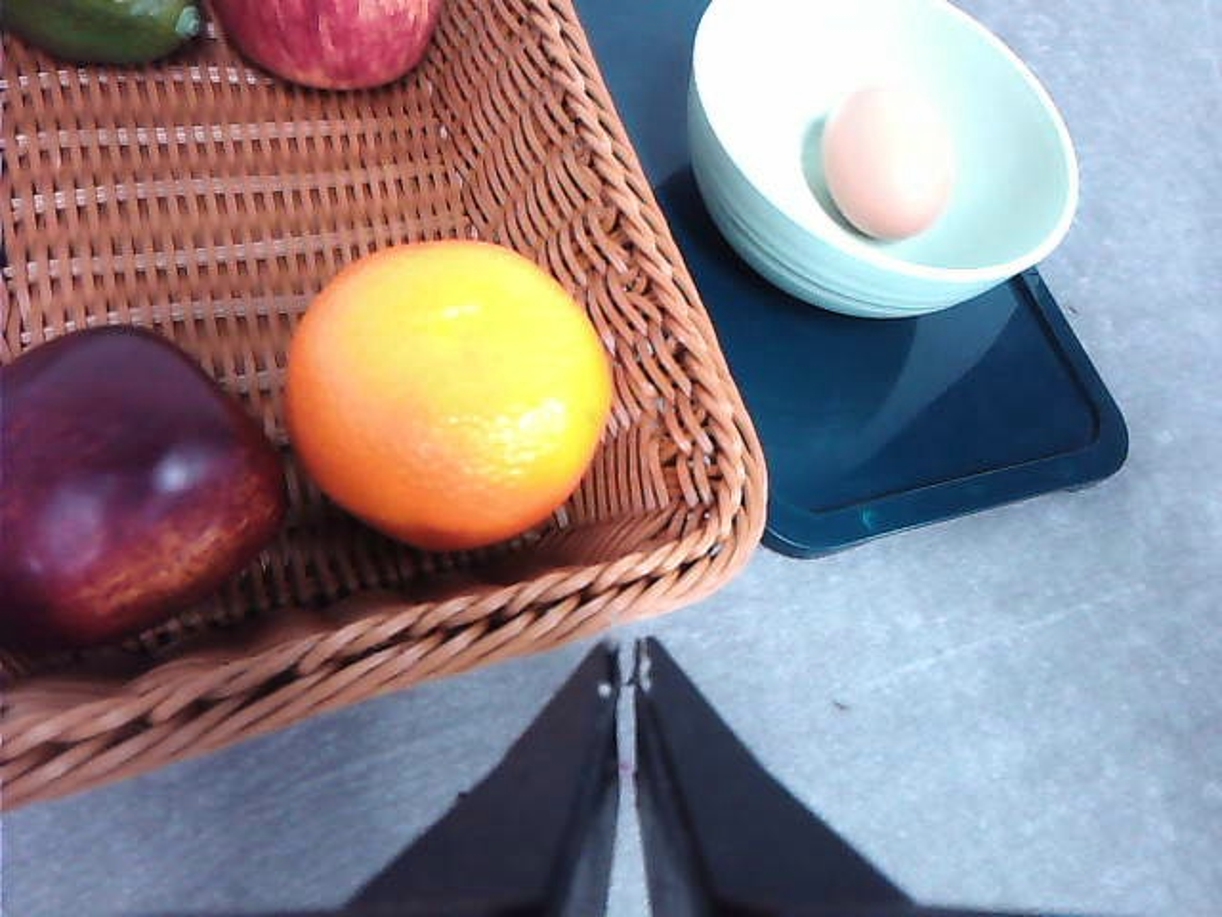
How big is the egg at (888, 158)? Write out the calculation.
Real size ~ 6.2 cm
Edge pixels: (888, 86), (888, 239)
Apparent size = 239 - 86 = 153 px
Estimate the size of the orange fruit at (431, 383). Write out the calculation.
Real size ~ 7.3 cm
Edge pixels: (303, 319), (589, 462)
Apparent size = sqrt((589 - 303)**2 + (462 - 319)**2) = 320 px
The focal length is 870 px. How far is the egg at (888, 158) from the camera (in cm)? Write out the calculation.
Distance from the camera = focal length * real size / apparent size = 870 * 6.2 / 153 = 35.3 cm
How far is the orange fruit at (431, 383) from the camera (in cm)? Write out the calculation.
Distance from the camera = focal length * real size / apparent size = 870 * 7.3 / 320 = 19.8 cm
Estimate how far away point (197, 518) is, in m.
0.17
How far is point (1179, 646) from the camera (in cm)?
30.2
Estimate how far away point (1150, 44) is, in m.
0.47
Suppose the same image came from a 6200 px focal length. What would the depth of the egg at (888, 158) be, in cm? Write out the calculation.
Distance from the camera = focal length * real size / apparent size = 6200 * 6.2 / 153 = 251.2 cm
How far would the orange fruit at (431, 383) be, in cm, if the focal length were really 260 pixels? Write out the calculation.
Distance from the camera = focal length * real size / apparent size = 260 * 7.3 / 320 = 5.9 cm
